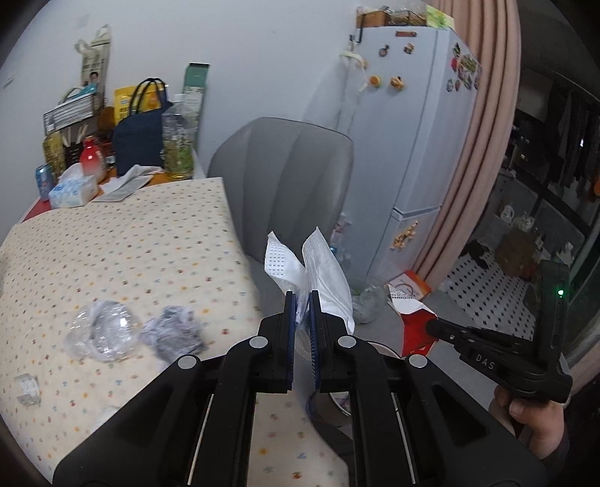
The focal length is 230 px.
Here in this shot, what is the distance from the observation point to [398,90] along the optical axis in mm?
749

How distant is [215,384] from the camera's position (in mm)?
64

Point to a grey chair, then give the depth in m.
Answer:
[293,180], 0.636 m

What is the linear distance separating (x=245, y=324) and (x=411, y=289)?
49.01 inches

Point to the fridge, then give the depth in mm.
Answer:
(413,131), 766 mm

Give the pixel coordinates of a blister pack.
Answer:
[26, 390]

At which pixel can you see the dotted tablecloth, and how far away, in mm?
(131, 255), 300 mm

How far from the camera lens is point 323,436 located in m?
0.303

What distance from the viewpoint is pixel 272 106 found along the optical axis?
93.6 cm

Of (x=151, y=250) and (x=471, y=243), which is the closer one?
(x=151, y=250)

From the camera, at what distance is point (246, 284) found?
0.307m

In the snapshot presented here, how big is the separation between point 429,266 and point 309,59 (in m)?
1.357

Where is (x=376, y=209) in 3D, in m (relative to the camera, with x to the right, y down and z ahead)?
(0.363, -0.142, 1.046)

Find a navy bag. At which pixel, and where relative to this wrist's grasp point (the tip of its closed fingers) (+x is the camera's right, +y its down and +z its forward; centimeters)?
(139,146), offset (-45.3, -29.9, 36.6)

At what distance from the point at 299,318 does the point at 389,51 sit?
3.657 ft

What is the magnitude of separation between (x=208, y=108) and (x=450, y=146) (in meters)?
1.105

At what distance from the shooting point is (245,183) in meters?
0.711

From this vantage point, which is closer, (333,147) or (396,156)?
(333,147)

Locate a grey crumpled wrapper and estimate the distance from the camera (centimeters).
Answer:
(173, 332), 16.9 centimeters

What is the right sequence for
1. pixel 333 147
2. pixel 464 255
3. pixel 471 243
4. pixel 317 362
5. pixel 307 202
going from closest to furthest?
pixel 317 362 < pixel 333 147 < pixel 307 202 < pixel 464 255 < pixel 471 243

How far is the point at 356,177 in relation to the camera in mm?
1104

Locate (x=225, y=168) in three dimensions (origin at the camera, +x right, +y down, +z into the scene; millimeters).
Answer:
(-239, -230, 693)

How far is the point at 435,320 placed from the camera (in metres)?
0.207
